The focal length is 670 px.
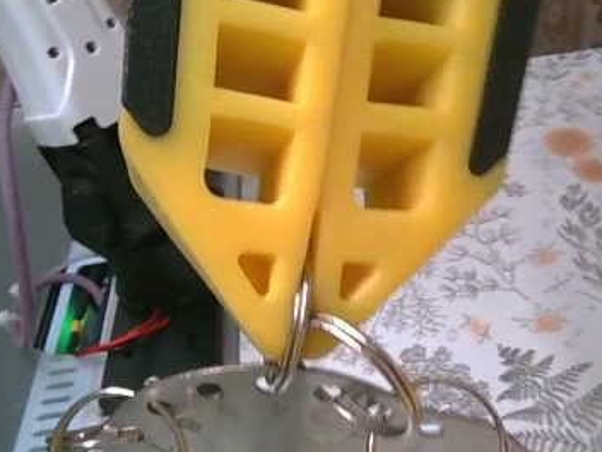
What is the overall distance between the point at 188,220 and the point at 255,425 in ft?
0.122

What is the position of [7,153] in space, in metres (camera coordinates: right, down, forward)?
(-0.158, -0.039, 0.377)

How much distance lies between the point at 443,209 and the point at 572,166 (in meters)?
0.462

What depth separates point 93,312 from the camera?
1.561ft

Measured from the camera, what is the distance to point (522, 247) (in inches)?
17.82

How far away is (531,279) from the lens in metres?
0.429

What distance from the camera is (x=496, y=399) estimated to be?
36.8cm

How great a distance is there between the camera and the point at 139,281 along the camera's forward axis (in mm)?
426

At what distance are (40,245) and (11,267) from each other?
0.028 meters

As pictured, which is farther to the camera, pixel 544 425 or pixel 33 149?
pixel 33 149

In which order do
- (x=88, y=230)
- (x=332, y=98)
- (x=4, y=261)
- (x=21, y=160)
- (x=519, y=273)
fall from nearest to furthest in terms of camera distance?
1. (x=332, y=98)
2. (x=88, y=230)
3. (x=519, y=273)
4. (x=4, y=261)
5. (x=21, y=160)

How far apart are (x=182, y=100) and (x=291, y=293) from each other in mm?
28

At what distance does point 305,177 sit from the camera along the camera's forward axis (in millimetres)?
85

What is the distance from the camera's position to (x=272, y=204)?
8.6 centimetres

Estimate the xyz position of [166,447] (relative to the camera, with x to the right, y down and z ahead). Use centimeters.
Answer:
(-2.1, 3.5, 10.7)

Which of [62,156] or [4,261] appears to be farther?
[4,261]

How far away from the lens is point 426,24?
84 mm

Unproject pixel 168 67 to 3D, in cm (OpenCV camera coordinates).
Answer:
(-1.5, -1.8, 8.0)

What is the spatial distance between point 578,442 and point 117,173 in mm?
283

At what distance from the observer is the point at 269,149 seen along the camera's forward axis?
9.0 cm

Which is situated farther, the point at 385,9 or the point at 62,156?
the point at 62,156

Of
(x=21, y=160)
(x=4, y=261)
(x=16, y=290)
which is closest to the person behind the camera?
(x=16, y=290)

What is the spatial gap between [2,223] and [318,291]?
0.536 m
